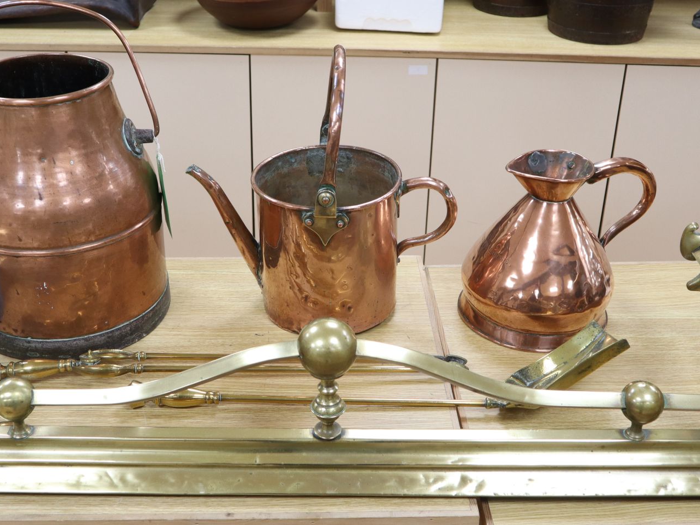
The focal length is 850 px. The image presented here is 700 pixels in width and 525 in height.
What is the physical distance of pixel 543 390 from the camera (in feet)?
3.01

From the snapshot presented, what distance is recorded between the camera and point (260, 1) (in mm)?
2172

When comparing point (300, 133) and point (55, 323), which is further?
point (300, 133)

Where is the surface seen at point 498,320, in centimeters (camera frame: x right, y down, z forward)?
(19, 7, 110)

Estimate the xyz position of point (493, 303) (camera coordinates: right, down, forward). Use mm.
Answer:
(182, 52, 1077)

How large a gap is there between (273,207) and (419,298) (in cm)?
31

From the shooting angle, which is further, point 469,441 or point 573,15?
point 573,15

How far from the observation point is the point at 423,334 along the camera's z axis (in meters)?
1.14

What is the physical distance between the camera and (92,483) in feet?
2.80

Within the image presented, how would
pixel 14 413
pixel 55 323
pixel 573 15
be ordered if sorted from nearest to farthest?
pixel 14 413, pixel 55 323, pixel 573 15

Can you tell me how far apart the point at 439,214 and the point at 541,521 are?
174 centimetres

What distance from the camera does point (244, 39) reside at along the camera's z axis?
89.3 inches

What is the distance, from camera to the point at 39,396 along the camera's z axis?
87 cm

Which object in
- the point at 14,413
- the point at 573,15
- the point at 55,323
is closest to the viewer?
the point at 14,413

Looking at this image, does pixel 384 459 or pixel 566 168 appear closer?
pixel 384 459

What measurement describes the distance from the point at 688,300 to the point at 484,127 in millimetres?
1201

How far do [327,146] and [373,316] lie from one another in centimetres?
29

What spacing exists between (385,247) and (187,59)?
138 centimetres

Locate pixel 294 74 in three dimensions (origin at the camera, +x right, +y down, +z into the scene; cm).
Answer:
(-15, -51, 227)

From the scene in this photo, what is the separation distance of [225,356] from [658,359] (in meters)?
0.60

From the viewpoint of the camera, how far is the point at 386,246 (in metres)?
1.06

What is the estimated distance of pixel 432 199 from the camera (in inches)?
98.6

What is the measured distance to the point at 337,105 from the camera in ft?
2.91
